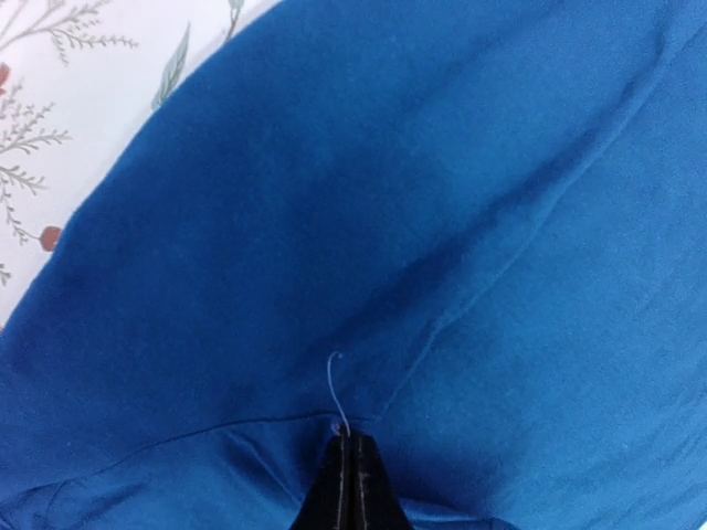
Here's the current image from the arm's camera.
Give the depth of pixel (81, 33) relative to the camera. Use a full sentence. From the viewpoint of this photo, pixel (81, 33) is 9.2 centimeters away.
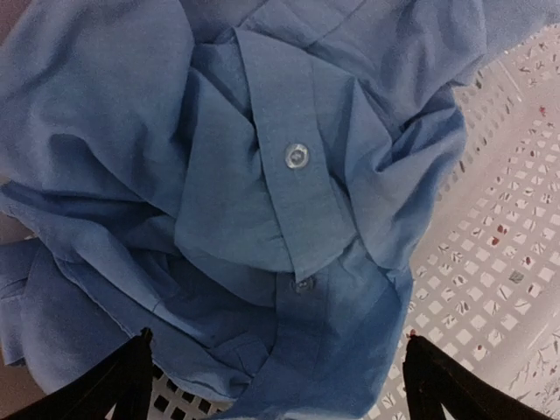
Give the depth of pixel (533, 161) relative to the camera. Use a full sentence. From the viewpoint of this photo, pixel (533, 161) is 18.5 centimeters away.
